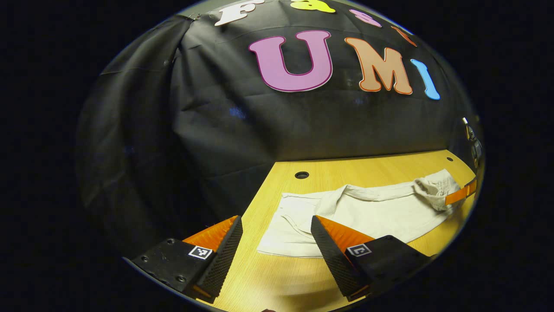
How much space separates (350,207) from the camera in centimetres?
27.7

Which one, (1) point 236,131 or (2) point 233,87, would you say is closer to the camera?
(2) point 233,87

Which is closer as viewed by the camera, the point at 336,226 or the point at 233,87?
the point at 336,226

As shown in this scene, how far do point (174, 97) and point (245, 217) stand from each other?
651 mm

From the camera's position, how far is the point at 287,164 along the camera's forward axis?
0.588 metres

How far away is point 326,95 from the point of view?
1.422 feet

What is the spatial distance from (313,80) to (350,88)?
5.71 inches

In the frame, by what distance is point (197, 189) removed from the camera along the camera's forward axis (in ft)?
2.074

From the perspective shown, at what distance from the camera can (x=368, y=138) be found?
1.604 feet

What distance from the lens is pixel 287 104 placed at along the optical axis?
1.568 feet

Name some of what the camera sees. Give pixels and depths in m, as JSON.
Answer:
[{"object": "cuffs", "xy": [285, 229], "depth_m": 0.255}]

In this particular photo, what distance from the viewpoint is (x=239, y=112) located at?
19.96 inches

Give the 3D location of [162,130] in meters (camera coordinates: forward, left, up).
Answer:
(0.446, 0.501, 0.144)

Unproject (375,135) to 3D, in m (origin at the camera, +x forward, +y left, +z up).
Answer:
(0.473, -0.418, 0.116)

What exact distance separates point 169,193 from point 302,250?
59.9 cm

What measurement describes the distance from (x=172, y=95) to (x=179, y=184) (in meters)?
0.487

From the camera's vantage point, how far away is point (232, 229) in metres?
0.105

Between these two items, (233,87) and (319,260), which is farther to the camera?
(233,87)
